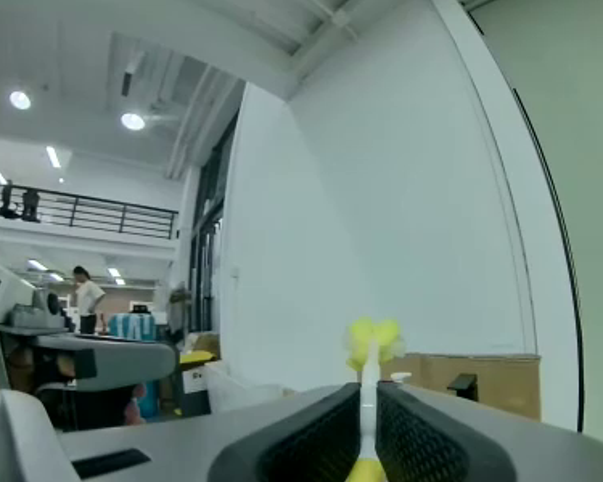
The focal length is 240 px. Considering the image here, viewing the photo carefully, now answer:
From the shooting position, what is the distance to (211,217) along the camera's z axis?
394.8 centimetres

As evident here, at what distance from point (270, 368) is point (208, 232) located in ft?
10.365

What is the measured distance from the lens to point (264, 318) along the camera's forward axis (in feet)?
4.823

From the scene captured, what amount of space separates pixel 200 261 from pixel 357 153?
3.849m

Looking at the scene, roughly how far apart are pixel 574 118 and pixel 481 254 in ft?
2.007

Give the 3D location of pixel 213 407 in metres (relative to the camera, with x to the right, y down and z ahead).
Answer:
(-0.741, 1.227, 1.656)

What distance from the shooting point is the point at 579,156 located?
0.419 metres

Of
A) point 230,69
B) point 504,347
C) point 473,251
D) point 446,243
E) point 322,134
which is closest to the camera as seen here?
point 504,347

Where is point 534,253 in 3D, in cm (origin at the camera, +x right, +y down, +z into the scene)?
(52.5, 1.8, 39.1)

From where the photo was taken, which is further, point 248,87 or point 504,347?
point 248,87

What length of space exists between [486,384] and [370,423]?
0.578m

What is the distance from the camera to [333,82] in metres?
1.304

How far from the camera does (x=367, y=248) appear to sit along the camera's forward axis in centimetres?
87.2

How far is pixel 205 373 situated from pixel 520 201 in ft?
7.487

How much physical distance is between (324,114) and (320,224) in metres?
0.651

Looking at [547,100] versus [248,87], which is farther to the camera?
[248,87]

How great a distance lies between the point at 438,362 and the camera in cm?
53.8

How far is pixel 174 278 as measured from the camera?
5.208 m

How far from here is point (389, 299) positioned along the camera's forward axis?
0.746m

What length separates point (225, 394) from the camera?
138.7 centimetres

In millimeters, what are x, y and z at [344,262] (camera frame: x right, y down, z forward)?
(170, 87, 959)

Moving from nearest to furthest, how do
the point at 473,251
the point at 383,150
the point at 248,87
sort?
1. the point at 473,251
2. the point at 383,150
3. the point at 248,87
